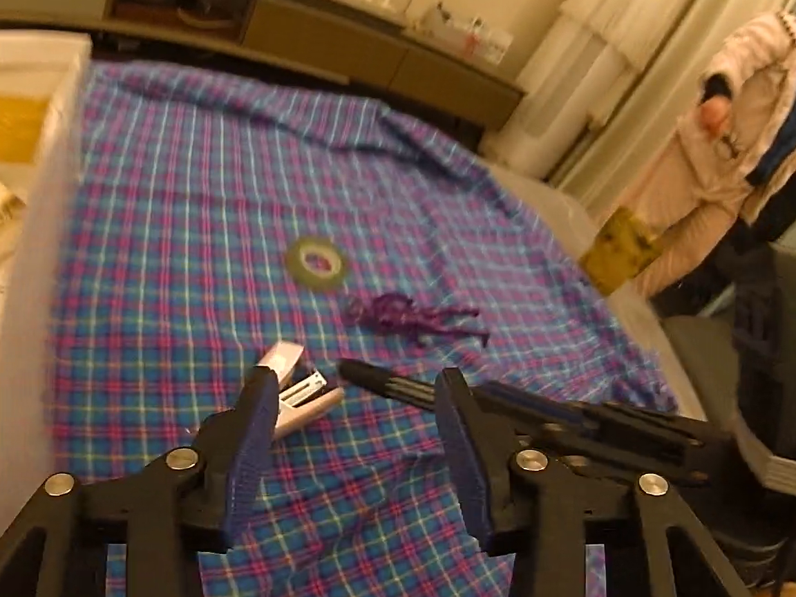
Operator: The plaid cloth at pixel (234, 169) would end up on which side, right or left, if the picture were turned through 360°?
Robot: left
Operator: Relative to the white container at pixel (41, 197), is the camera's pointing error a leftward one?
Robot: no
